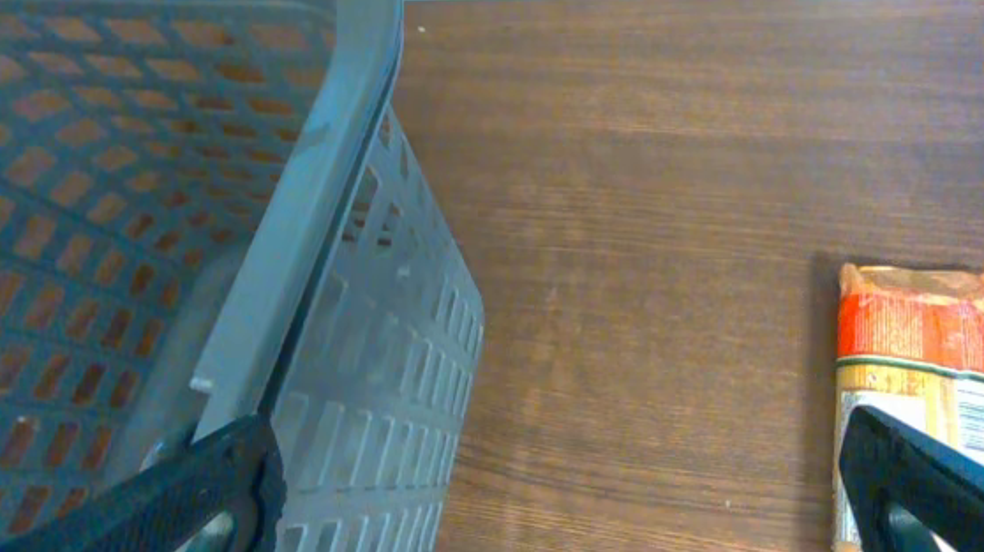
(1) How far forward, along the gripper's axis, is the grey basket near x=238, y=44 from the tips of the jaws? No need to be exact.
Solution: In the pointing direction, the distance still to close between the jaws and the grey basket near x=238, y=44 is 19 cm.
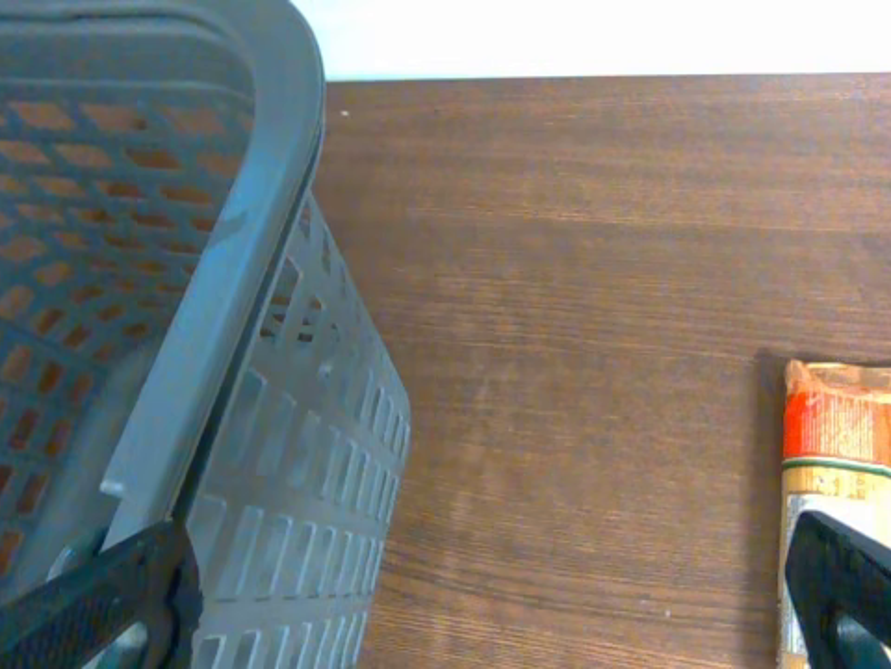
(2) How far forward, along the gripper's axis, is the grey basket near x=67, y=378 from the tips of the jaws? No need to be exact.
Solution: In the pointing direction, the distance still to close between the jaws and the grey basket near x=67, y=378 is 28 cm.
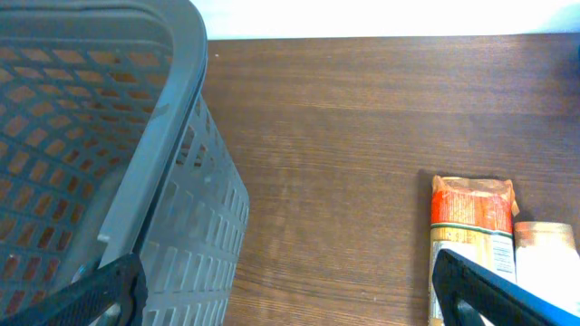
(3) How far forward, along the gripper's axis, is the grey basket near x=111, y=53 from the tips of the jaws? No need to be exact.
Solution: In the pointing direction, the distance still to close between the jaws and the grey basket near x=111, y=53 is 18 cm.
